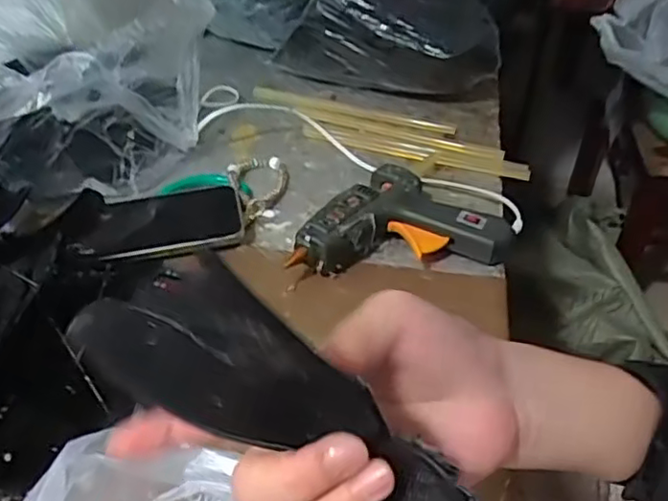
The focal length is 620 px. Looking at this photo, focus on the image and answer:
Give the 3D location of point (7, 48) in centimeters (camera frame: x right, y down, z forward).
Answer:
(-31.0, -19.1, 63.6)

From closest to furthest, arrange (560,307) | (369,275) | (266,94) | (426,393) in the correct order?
(426,393), (369,275), (266,94), (560,307)

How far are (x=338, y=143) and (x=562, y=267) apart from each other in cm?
62.3

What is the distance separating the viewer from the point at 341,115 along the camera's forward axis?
2.611ft

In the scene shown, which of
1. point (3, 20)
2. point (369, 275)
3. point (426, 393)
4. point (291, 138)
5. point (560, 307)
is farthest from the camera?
point (560, 307)

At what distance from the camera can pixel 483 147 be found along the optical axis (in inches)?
29.19

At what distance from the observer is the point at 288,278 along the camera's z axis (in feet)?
1.879

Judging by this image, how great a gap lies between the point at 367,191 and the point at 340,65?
300 mm

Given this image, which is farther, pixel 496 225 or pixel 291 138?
pixel 291 138

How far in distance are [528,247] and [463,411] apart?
0.999 m

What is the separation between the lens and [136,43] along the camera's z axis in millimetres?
656

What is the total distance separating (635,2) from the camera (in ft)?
3.333

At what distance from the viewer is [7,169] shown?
0.630 meters

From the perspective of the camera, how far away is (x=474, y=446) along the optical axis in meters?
0.249

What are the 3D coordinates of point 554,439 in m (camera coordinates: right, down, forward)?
(0.101, 0.087, 0.274)

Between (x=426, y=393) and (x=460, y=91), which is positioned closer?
(x=426, y=393)

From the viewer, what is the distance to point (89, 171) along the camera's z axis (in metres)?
0.644

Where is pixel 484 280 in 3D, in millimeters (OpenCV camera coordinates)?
(141, 28, 573)

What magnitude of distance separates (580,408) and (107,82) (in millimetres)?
526

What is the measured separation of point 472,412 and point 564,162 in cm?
160.0

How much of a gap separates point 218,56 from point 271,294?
529mm

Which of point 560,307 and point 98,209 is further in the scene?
point 560,307

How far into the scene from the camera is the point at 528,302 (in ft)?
3.751
